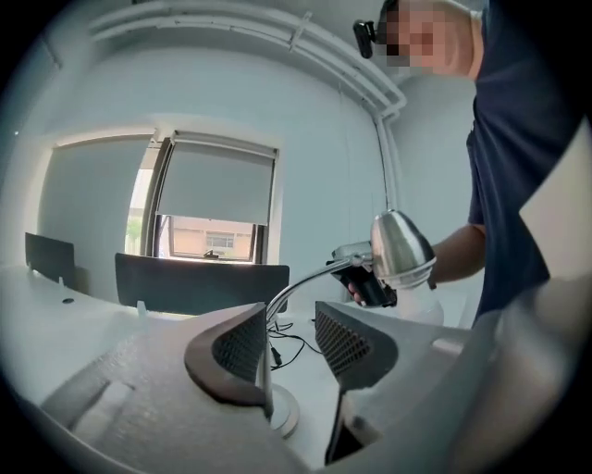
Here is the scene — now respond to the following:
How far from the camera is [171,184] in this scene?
0.669 meters

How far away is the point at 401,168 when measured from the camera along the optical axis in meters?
1.319

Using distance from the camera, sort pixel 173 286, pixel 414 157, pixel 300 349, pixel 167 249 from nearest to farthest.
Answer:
pixel 300 349 < pixel 173 286 < pixel 167 249 < pixel 414 157

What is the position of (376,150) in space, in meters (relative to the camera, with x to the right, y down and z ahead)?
(0.898, -0.939, 1.281)

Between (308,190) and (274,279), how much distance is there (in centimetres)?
56.0

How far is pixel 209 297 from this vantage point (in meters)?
0.509

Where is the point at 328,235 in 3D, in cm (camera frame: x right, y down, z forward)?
(22.1, 0.3, 89.3)

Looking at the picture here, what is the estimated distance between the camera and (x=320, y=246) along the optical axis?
85.5cm

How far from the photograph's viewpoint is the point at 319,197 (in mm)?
878

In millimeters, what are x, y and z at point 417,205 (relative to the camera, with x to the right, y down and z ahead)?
(1292, -307, 1177)

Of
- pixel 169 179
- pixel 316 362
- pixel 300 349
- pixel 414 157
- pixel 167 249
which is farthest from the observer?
pixel 414 157

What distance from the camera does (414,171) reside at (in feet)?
3.907

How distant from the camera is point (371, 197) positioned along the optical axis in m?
1.150

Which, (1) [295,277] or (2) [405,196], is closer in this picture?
(1) [295,277]

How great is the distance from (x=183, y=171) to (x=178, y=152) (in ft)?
0.507

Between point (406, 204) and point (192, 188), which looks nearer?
point (192, 188)

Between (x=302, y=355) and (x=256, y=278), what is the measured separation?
0.357m

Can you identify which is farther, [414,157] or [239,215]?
[414,157]

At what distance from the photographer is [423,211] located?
112.4 cm

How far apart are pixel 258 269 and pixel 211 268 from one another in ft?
0.657

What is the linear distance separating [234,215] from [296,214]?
39.6 cm

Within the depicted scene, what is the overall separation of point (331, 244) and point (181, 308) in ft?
2.896

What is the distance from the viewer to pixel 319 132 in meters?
0.931
